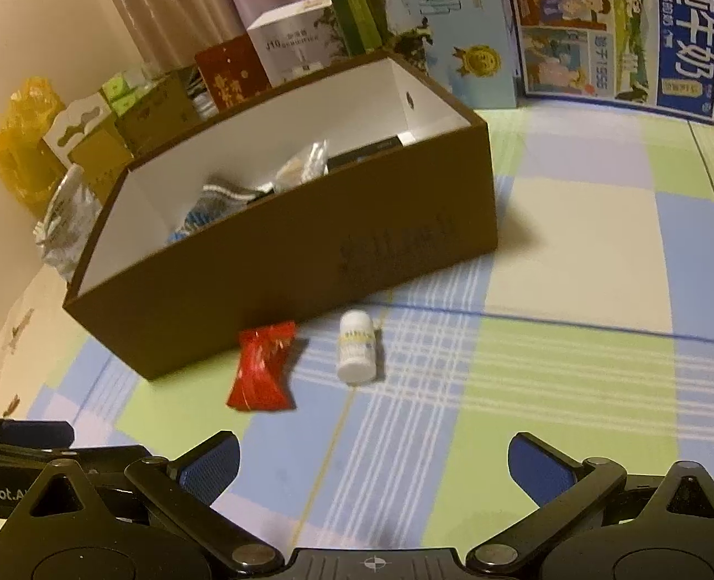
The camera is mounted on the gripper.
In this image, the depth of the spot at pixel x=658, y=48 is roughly 13 inches.
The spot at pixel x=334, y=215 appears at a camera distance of 11 inches.
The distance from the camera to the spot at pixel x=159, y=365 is 13 inches.
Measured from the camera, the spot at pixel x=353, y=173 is 10 inches away.
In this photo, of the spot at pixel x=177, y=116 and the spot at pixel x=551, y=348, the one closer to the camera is the spot at pixel x=551, y=348.
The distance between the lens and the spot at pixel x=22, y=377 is 37 inches.
